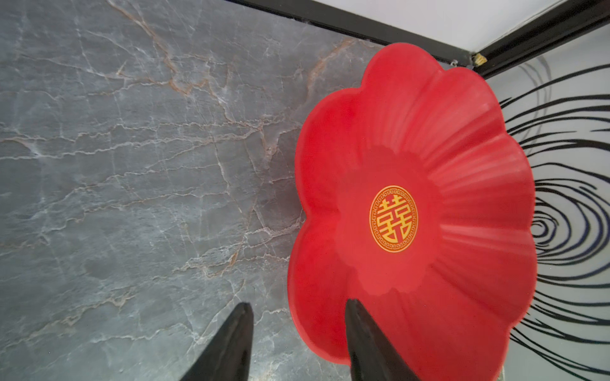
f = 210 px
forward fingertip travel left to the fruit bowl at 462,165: 0.140 meters
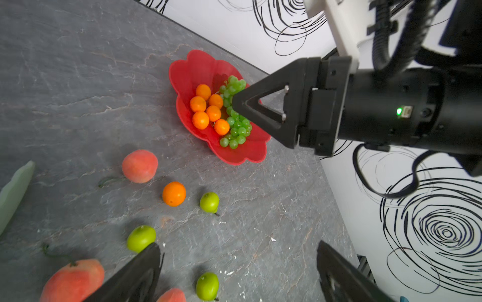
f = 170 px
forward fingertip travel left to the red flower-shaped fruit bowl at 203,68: 0.357 meters
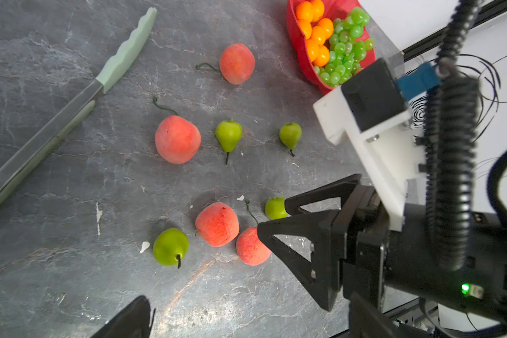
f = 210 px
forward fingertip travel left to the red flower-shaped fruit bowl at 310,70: 0.297 meters
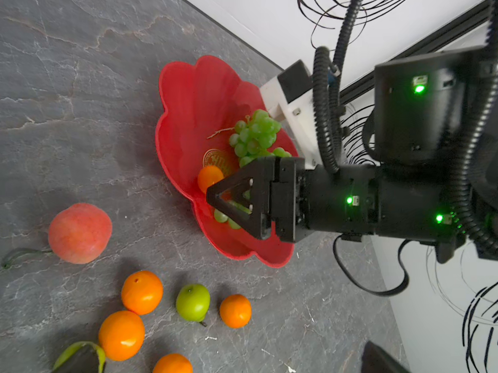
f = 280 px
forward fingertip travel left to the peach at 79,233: 0.105 meters
